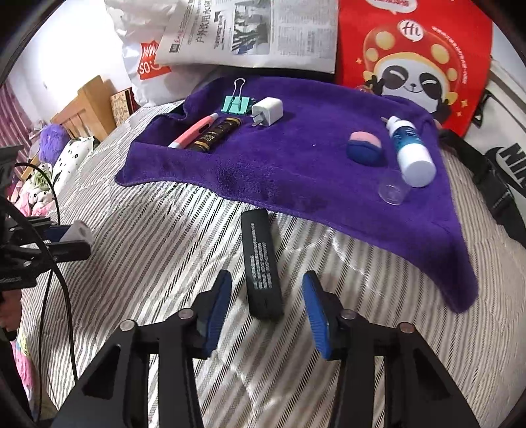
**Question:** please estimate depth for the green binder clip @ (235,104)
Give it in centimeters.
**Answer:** ~24.5cm

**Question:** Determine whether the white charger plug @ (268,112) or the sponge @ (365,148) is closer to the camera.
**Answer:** The sponge

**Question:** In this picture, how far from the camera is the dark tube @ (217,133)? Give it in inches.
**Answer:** ~8.2in

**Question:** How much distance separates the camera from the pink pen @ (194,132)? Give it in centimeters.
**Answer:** ~22.0cm

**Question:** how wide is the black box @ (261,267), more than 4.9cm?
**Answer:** No

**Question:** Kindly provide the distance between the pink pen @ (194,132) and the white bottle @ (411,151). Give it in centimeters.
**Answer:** ~23.9cm

